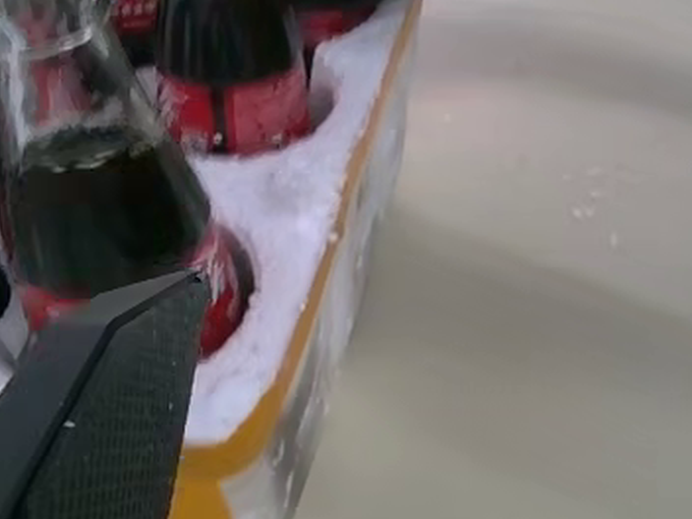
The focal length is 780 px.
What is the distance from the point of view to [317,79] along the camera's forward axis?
0.944 ft

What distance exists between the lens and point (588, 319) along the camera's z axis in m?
0.315

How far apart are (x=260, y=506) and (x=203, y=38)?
0.137 meters

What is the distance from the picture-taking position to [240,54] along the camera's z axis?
0.239 m

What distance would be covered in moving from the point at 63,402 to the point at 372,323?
0.823 feet

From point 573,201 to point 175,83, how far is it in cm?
20.8

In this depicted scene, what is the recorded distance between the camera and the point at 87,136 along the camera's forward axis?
16.6 cm

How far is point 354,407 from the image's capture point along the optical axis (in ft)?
0.941

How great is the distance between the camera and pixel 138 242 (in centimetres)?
17.8

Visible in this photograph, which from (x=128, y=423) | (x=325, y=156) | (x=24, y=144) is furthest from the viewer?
(x=325, y=156)

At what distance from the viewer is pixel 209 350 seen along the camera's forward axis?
0.194 m

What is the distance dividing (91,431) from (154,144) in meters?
0.115

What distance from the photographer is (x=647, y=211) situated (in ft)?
1.194

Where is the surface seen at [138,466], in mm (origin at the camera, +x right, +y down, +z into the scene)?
(-21, 21, 81)

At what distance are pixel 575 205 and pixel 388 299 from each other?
11.1 centimetres

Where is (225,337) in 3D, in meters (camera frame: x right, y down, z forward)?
(-0.030, 0.020, 0.199)

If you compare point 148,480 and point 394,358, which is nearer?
point 148,480

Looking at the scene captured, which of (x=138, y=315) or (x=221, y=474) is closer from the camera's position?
(x=138, y=315)

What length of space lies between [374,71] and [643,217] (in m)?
0.165

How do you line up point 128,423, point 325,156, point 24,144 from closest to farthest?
point 128,423
point 24,144
point 325,156

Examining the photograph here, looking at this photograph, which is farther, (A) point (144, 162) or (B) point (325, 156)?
(B) point (325, 156)

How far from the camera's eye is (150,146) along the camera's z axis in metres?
0.176

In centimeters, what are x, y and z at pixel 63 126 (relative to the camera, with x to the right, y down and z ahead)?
(-5.8, -2.7, 16.4)
